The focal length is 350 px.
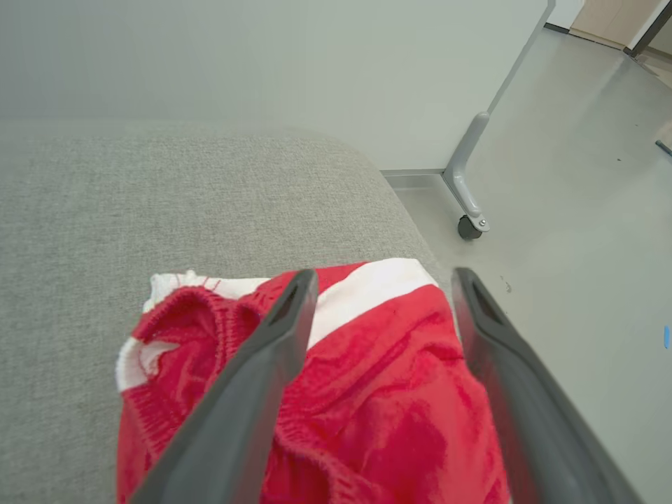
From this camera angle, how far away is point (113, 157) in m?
0.257

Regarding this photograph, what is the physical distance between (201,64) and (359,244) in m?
0.419

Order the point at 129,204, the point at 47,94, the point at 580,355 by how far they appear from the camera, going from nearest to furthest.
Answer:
the point at 129,204, the point at 47,94, the point at 580,355

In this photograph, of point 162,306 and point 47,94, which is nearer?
point 162,306

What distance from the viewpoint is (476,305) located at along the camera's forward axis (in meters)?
0.087

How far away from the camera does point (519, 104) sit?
55.29 inches

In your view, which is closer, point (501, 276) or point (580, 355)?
point (580, 355)

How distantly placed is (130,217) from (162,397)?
12.7 cm

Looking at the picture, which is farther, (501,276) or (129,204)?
(501,276)

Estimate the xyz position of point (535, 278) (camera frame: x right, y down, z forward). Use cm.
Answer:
(50.3, 6.7, 81.9)

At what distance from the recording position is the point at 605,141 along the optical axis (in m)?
1.416

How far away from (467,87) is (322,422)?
28.42 inches

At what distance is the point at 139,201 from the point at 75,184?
0.041 m

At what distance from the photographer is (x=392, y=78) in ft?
2.026

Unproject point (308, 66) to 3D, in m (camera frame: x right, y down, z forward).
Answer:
(-0.043, -0.297, 0.557)

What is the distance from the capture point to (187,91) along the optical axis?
1.757 feet

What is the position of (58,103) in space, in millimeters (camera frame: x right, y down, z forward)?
(-381, -204, 499)

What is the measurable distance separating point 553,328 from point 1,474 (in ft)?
2.749

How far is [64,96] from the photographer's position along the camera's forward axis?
0.494 meters

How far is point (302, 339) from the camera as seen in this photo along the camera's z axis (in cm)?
9.3

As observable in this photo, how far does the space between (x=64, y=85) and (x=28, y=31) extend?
70mm

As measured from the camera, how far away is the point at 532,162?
44.82 inches

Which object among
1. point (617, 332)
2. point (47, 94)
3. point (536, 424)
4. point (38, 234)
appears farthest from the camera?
point (617, 332)
